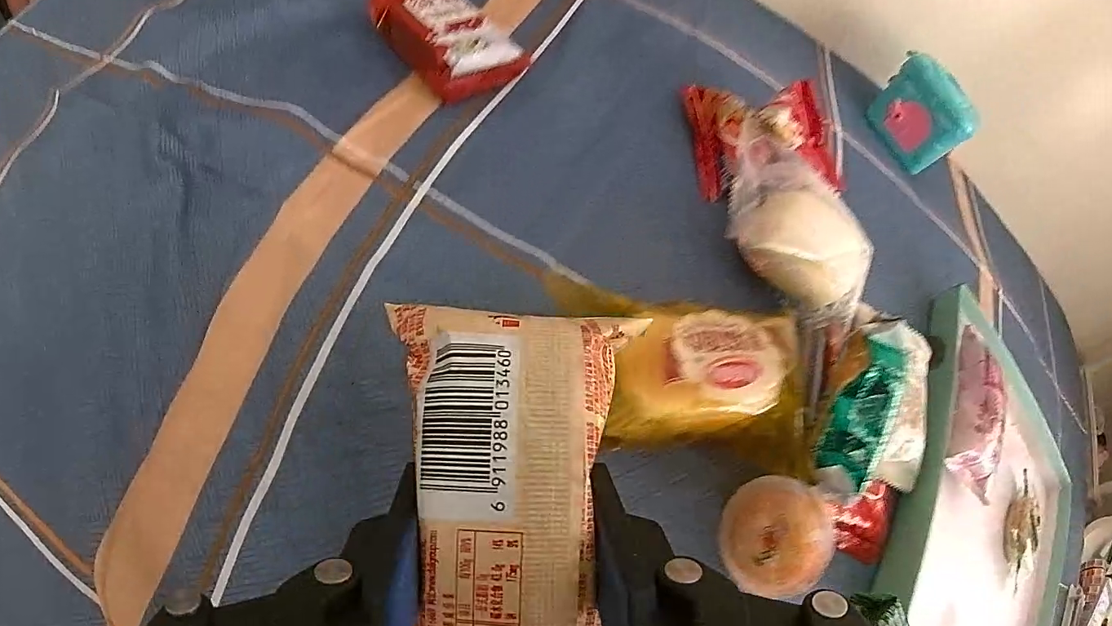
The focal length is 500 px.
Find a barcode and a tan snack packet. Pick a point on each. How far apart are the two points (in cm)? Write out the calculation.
Barcode: pixel (464, 413), depth ~ 10.3 cm
Tan snack packet: pixel (510, 394), depth ~ 10.3 cm
Gap in the image plane ~ 1.0 cm
Depth gap = 10.3 - 10.3 = 0.0 cm
Total distance = sqrt(gap in the image plane**2 + depth gap**2) = sqrt(1.0**2 + 0.0**2) = 1.0 cm
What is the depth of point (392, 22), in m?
0.205
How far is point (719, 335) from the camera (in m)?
0.153
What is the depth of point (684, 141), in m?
0.236
